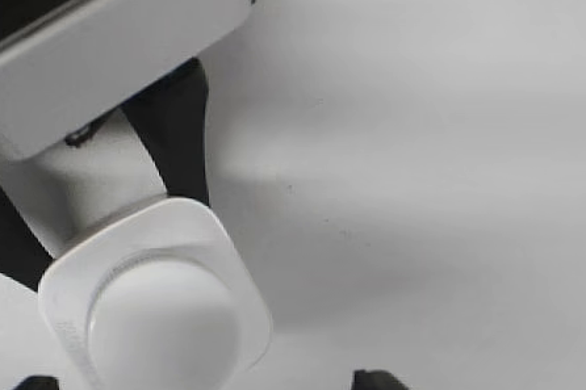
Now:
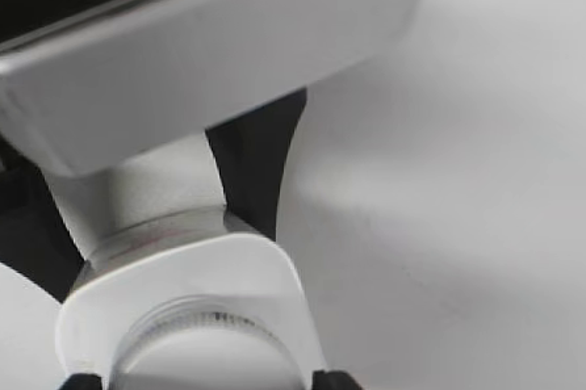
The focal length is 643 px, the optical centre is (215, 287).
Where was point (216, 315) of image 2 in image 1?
[158, 256]
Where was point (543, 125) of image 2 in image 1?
[418, 79]
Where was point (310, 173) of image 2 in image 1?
[233, 155]
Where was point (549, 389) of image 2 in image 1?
[473, 301]
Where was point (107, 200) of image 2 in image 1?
[65, 209]
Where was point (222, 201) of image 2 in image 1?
[163, 190]
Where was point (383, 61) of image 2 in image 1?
[274, 50]
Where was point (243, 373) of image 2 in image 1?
[182, 290]
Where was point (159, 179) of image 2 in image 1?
[106, 183]
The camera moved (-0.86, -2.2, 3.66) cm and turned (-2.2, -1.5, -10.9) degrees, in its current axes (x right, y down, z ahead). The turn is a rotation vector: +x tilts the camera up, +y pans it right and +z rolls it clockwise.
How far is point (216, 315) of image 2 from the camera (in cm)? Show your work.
In image 1: (158, 256)
Lens distortion: small
Without the rotation = (158, 256) rotated by (2.2, 1.5, 10.9) degrees = (184, 223)
Parallax in y = 223 - 315 = -92 px
Pixels from centre = 223 - 287 = -64 px
Depth = (focal length * move down - pixels from centre * move ahead) / parallax = (643 * (-2.2) - (-64) * 3.66) / (-92) = (-1414.6 - (-234.24)) / (-92) = -1180.36 / (-92) = 12.8 cm
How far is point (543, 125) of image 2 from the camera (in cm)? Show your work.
In image 1: (418, 79)
Lens distortion: small
Without the rotation = (418, 79) rotated by (2.2, 1.5, 10.9) degrees = (478, 94)
Parallax in x = 478 - 543 = -65 px
Pixels from centre = 478 - 215 = 263 px
Depth = (focal length * move right - pixels from centre * move ahead) / parallax = (643 * (-0.86) - 263 * 3.66) / (-65) = (-552.98 - 962.58) / (-65) = -1515.56 / (-65) = 23.3 cm
